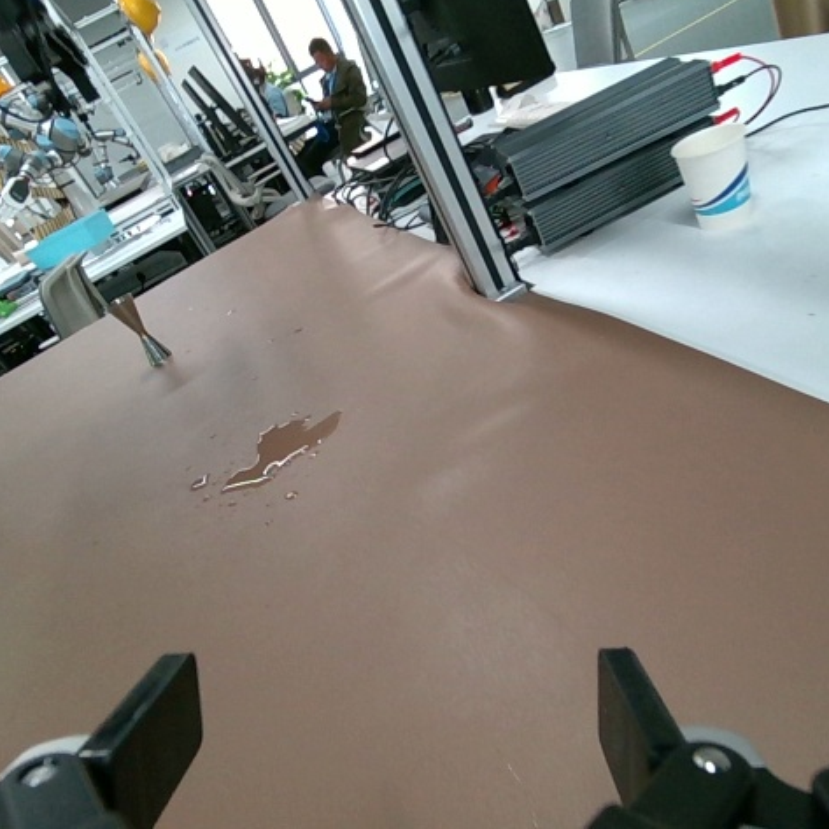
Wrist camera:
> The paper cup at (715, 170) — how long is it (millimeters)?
It measures roughly 102 mm.
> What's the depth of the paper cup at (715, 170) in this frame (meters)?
Roughly 0.637 m from the viewpoint.
